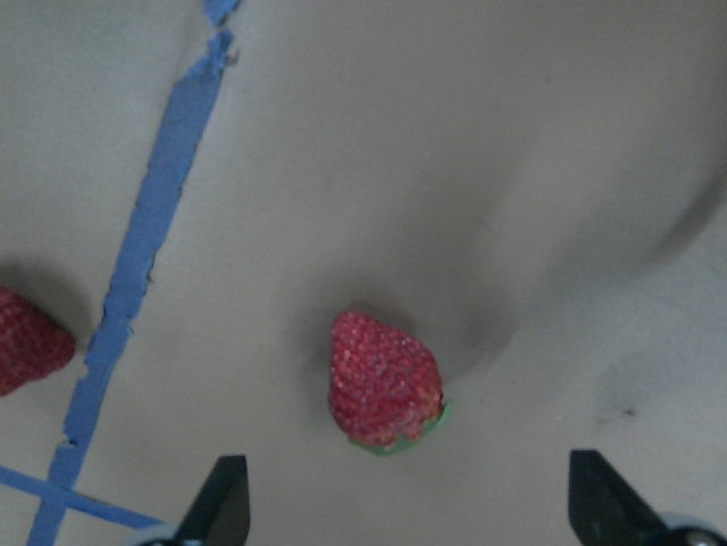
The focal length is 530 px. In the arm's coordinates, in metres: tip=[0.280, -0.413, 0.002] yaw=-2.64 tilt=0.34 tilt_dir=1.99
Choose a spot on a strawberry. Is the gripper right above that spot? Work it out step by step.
Strawberry: pixel (384, 397)
Going straight down, the gripper lands at: (403, 438)
Offset right in the image ≈ -0.006 m
Offset up in the image ≈ 0.039 m
Image right, in the arm's axes = (cos(yaw), sin(yaw)) = (cos(-2.64), sin(-2.64)) = (-0.877, -0.481)
Image up, in the arm's axes = (-sin(yaw), cos(yaw)) = (0.481, -0.877)
Move = offset right × image right + offset up × image up = -0.006 × (-0.877, -0.481) + 0.039 × (0.481, -0.877) = (0.024, -0.031) m
New position = tip + move = (0.280, -0.413) + (0.024, -0.031) = (0.304, -0.444) m
Distance to move = √(0.024² + (-0.031)²) = 0.039 m
Lined up (within 0.02 m)? 0.039 ≥ 0.02, so no
